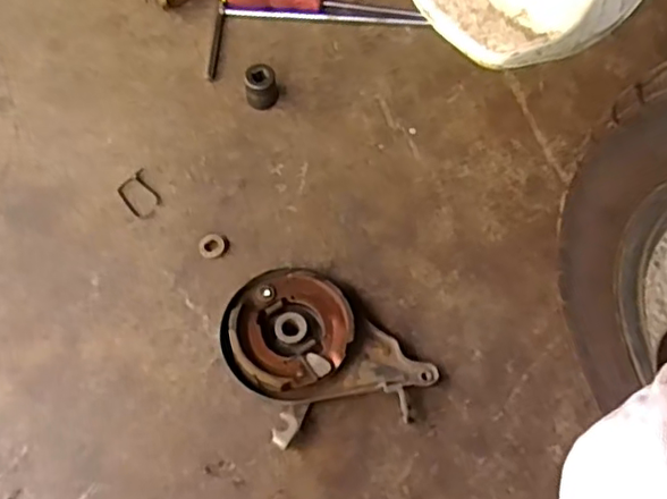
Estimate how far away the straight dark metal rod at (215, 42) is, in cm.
74.3
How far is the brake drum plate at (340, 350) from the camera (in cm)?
58.5
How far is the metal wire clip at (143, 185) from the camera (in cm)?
66.2
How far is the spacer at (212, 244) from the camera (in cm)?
64.8
